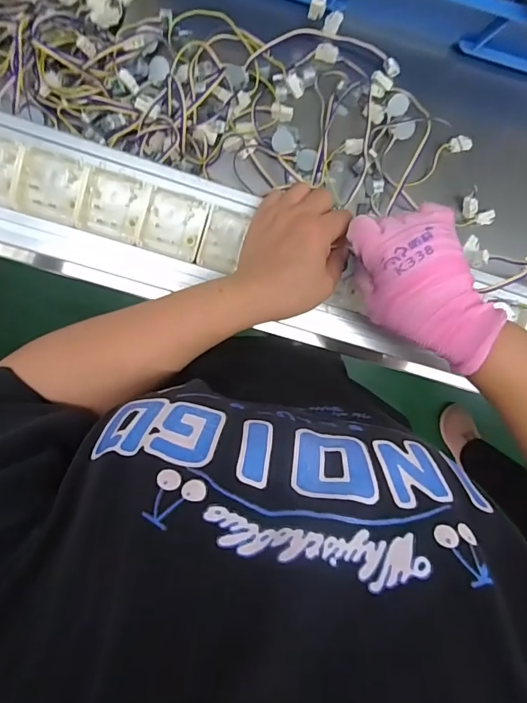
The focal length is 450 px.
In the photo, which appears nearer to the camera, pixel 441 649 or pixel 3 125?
pixel 441 649

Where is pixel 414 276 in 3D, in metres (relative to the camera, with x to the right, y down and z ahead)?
(0.106, -0.053, 0.315)

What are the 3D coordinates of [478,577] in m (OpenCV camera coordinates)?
(0.103, 0.108, 0.223)

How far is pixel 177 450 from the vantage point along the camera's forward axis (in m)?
0.235

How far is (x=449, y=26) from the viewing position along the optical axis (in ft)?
1.674

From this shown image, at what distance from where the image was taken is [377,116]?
0.504 meters

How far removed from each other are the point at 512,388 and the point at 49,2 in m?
0.566

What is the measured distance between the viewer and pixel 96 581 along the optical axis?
0.585 feet

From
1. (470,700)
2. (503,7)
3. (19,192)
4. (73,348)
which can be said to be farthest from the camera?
(503,7)

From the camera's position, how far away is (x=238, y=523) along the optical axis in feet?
0.710

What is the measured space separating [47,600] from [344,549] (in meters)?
0.131

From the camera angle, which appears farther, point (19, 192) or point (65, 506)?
point (19, 192)

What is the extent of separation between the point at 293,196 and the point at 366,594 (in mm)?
282

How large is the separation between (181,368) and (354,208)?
0.328 metres

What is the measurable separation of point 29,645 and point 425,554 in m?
0.175

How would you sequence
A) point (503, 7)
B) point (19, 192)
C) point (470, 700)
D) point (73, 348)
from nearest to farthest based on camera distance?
point (470, 700) → point (73, 348) → point (19, 192) → point (503, 7)

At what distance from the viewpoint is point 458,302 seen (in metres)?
0.319

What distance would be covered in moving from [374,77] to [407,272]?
1.035ft

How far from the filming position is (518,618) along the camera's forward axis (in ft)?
0.702

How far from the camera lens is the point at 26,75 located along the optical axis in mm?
421

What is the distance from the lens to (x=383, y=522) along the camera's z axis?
0.780ft

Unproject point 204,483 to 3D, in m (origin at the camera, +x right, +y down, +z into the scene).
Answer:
(-0.029, 0.064, 0.223)

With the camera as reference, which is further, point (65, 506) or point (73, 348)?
point (73, 348)
